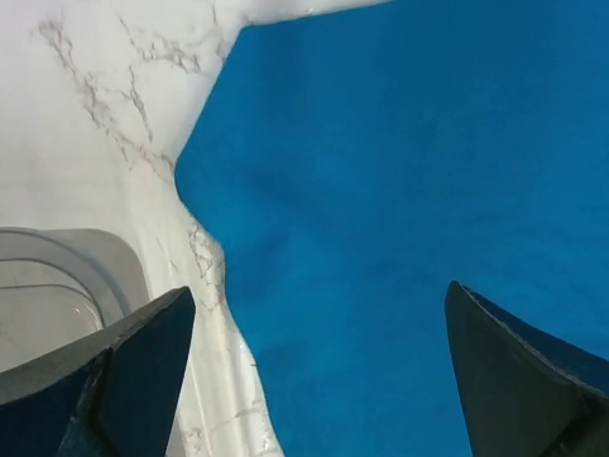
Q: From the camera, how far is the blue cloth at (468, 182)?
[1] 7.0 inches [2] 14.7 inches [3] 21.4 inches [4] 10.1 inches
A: [4]
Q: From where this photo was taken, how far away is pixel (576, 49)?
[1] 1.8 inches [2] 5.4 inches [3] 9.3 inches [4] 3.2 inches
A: [3]
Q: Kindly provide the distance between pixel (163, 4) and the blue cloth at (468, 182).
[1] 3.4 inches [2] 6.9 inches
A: [2]
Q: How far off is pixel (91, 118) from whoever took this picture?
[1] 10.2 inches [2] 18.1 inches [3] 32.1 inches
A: [1]
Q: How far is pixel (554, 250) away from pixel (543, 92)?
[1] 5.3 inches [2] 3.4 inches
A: [2]
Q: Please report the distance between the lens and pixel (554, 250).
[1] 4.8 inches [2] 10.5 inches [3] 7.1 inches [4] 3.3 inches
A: [2]
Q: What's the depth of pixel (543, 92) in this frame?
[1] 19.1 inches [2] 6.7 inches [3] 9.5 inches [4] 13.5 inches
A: [3]
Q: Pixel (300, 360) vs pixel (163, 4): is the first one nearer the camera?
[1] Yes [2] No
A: [2]
